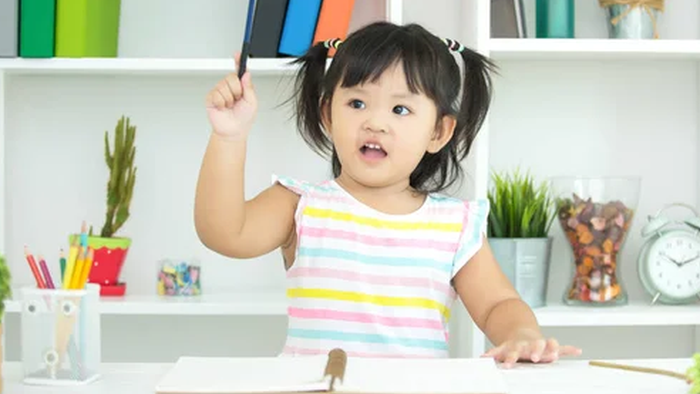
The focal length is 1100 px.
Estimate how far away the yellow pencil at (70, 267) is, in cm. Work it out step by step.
Edges: (74, 245), (64, 288)
Physical size across the line of sight ≈ 4.2 cm
Size in pixels = √((74 - 64)² + (288 - 245)²) = 44 px
Depth = focal length × physical size / size in pixels = 1100 × 4.2 / 44 = 105.0 cm
